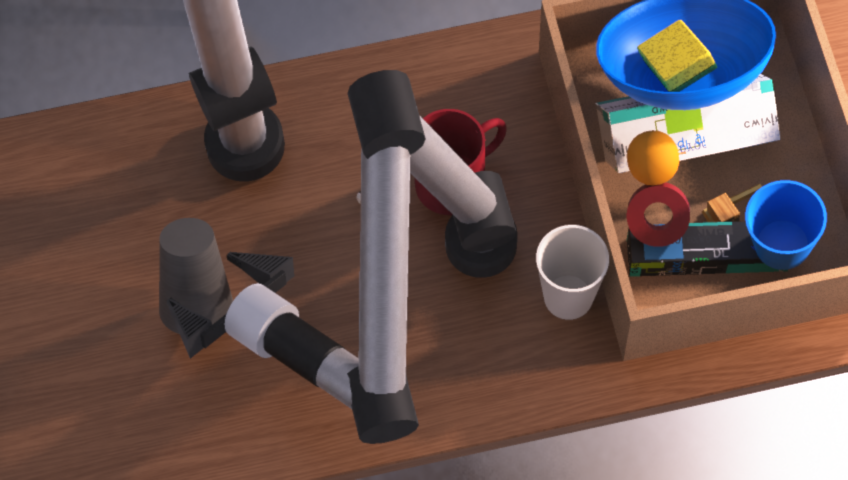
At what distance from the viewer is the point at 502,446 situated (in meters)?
2.286

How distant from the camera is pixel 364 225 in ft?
6.697

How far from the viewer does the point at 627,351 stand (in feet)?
7.455

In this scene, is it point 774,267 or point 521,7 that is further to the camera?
point 521,7

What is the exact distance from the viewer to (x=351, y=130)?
242.2 centimetres

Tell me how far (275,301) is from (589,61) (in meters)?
0.520

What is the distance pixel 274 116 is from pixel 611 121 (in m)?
0.390

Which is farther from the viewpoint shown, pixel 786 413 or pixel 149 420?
pixel 786 413

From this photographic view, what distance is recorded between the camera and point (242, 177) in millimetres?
2384

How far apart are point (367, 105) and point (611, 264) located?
389 millimetres

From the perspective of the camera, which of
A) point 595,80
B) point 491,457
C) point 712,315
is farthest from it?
point 491,457

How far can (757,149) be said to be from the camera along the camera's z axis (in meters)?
2.397

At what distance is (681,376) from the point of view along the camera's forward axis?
7.511 feet

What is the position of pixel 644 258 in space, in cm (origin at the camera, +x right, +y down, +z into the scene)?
(24.5, 2.1, 230.2)

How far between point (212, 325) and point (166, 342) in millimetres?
148

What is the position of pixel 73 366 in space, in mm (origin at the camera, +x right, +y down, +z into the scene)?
(-390, 141, 2310)

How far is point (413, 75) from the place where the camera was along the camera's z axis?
2450 mm
